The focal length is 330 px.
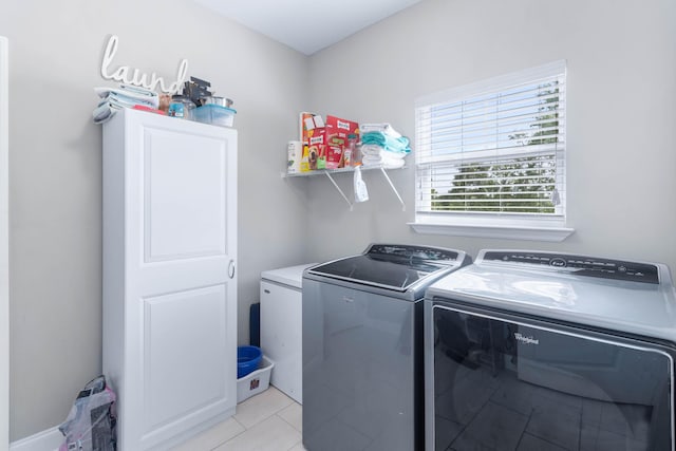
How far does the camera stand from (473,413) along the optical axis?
4.06 ft

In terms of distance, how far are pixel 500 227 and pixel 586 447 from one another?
43.5 inches

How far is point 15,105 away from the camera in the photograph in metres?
1.65

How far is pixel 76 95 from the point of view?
71.7 inches

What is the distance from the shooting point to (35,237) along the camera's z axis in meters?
1.71

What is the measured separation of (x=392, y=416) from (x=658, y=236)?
144 cm

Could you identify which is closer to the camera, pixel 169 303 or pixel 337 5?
pixel 169 303

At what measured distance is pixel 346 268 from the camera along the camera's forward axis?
1787mm

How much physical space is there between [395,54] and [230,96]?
4.09ft

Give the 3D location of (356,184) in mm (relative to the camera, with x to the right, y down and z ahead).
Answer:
(124, -277, 2236)

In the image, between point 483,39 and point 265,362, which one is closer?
point 483,39

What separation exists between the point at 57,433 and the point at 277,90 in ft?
8.71

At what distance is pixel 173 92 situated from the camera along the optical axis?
2170mm

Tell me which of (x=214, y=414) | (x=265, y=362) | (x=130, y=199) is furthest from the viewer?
(x=265, y=362)

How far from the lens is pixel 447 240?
214 cm

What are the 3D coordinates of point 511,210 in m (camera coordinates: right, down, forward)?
(1.01, -0.09, 1.93)

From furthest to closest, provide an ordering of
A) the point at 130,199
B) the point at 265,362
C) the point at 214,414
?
the point at 265,362 > the point at 214,414 > the point at 130,199

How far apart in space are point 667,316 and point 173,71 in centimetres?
271

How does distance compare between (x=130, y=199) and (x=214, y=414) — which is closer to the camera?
(x=130, y=199)

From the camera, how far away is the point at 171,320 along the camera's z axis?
184cm

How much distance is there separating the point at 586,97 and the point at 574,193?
18.7 inches

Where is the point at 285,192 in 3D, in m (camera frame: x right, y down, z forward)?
(-0.45, -0.28, 2.87)

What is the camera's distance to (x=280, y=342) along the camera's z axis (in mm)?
2389
